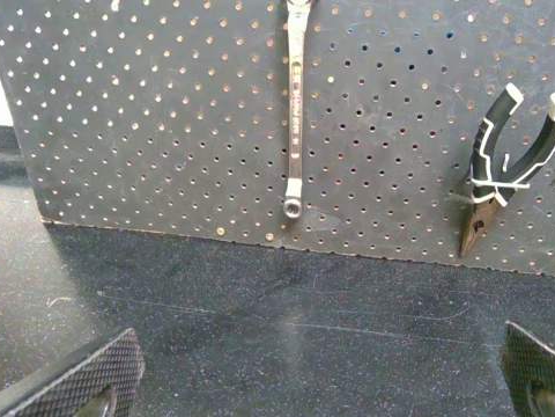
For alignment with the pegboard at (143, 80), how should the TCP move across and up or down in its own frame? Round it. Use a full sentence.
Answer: The sideways and vertical offset from the gripper's axis to the pegboard at (143, 80) is 0.17m to the left and 0.03m up.
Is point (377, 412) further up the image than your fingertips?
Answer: No.
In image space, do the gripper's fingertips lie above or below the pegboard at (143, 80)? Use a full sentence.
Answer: In the picture, the gripper's fingertips are below the pegboard at (143, 80).
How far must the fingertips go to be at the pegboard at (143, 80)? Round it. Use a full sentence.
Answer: The gap from the gripper tips to the pegboard is around 0.32m.
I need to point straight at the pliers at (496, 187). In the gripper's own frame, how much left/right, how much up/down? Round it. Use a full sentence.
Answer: Aligning the claw with the pliers at (496, 187) in the gripper frame takes 0.14m to the right and 0.04m down.
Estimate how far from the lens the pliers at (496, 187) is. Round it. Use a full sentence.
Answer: The pliers at (496, 187) appear at a camera distance of 0.30m.
